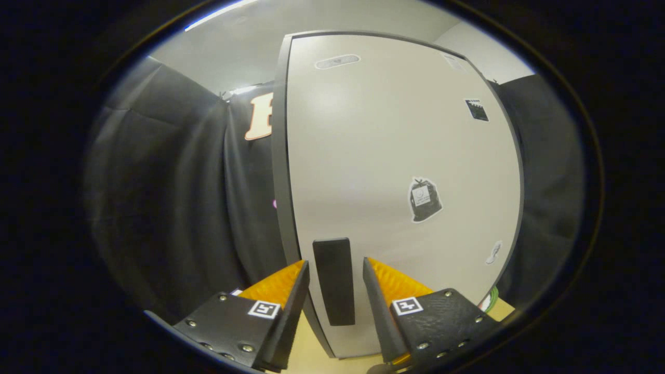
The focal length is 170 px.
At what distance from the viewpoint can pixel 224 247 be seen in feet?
1.876

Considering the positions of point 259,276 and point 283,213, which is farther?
point 259,276

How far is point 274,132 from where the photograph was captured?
6.31 inches

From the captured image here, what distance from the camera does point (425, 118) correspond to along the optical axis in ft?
0.560

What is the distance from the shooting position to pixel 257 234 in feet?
2.114

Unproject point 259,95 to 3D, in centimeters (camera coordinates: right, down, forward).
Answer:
(-44.7, -65.4, 75.3)

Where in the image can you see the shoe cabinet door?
(395, 156)

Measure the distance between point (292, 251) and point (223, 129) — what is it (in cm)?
86.9

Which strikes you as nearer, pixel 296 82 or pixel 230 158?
pixel 296 82

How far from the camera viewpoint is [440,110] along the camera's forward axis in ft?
0.564

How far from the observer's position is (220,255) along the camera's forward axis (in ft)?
1.785

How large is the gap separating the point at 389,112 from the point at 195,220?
0.718 meters

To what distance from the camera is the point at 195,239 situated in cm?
45.5

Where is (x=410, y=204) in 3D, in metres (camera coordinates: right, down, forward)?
(0.080, 0.014, 0.173)

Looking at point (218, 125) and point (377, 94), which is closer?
point (377, 94)

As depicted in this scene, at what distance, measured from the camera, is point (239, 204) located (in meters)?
0.650

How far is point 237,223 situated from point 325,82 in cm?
69.5

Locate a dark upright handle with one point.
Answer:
(335, 280)

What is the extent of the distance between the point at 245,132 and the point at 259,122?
87 mm
